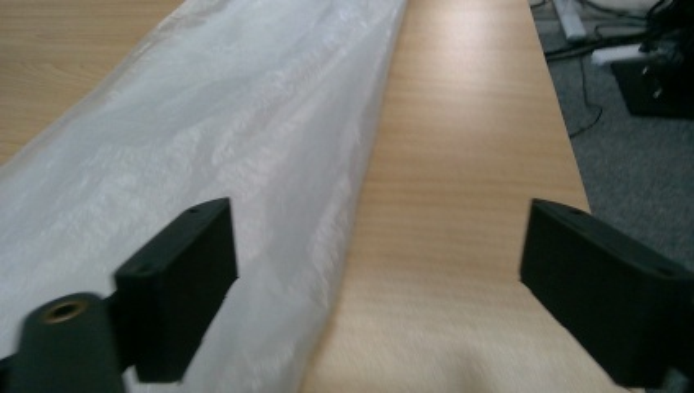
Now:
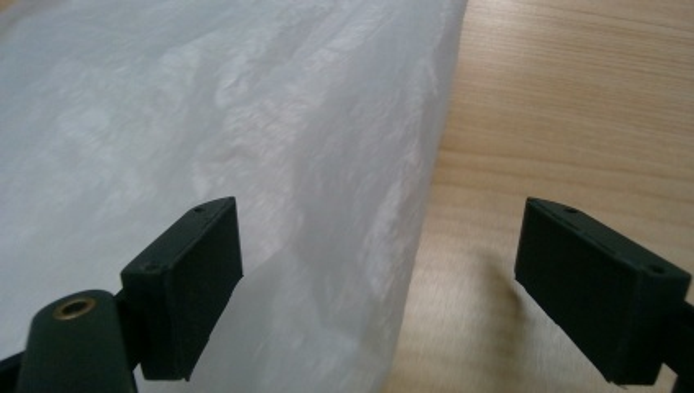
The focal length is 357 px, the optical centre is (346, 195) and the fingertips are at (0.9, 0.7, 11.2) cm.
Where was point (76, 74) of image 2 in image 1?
[113, 152]
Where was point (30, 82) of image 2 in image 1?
[81, 160]
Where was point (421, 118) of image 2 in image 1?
[349, 160]
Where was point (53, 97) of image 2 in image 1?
[97, 168]
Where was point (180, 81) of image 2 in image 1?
[187, 150]
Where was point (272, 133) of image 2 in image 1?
[251, 180]
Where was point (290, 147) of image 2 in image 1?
[264, 188]
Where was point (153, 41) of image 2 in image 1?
[167, 126]
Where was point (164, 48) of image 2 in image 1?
[175, 130]
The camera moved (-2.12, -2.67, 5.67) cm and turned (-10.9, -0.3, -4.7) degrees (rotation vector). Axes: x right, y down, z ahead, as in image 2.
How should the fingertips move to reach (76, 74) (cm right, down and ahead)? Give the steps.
In image 1: (113, 152)
Lens distortion: small
Without the rotation = (113, 152) rotated by (10.9, 0.3, 4.7) degrees = (112, 61)
Disparity in x = 112 - 76 = 36 px
Pixels from centre = 112 - 346 = -234 px
Depth = (focal length * move right - pixels from centre * move ahead) / disparity = (357 * (-2.12) - (-234) * 5.67) / 36 = (-756.84 - (-1326.78)) / 36 = 569.94 / 36 = 15.8 cm
Right of the camera ~ -12.1 cm
Down from the camera ~ -5.5 cm
Offset = (right, down, depth) - fingertips = (-12.1, -5.5, 15.8) - (0.9, 0.7, 11.2) = (-13.0, -6.2, 4.6) cm
Would the fingertips close on that exact spot? no
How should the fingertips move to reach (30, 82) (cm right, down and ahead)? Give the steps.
In image 1: (81, 160)
Lens distortion: small
Without the rotation = (81, 160) rotated by (10.9, 0.3, 4.7) degrees = (79, 67)
Disparity in x = 79 - 30 = 49 px
Pixels from centre = 79 - 346 = -267 px
Depth = (focal length * move right - pixels from centre * move ahead) / disparity = (357 * (-2.12) - (-267) * 5.67) / 49 = (-756.84 - (-1513.89)) / 49 = 757.05 / 49 = 15.4 cm
Right of the camera ~ -13.8 cm
Down from the camera ~ -4.9 cm
Offset = (right, down, depth) - fingertips = (-13.8, -4.9, 15.4) - (0.9, 0.7, 11.2) = (-14.7, -5.6, 4.2) cm
Would the fingertips close on that exact spot? no
